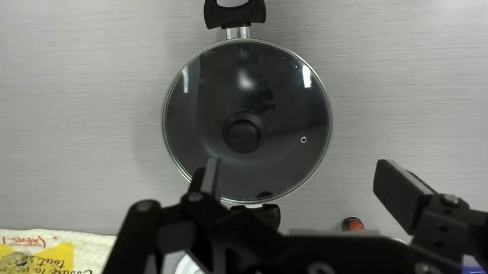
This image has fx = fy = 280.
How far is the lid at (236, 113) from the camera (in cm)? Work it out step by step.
Actual span ≈ 23.9 cm
Edges: (175, 78), (320, 161)
Span in pixels = √((320 − 175)² + (161 − 78)²) = 167 px
Depth = focal length × actual span ÷ span in pixels = 280 × 23.9 ÷ 167 = 40.1 cm
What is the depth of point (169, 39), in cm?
48.6
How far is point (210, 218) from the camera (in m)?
0.103
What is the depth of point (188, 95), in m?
0.411
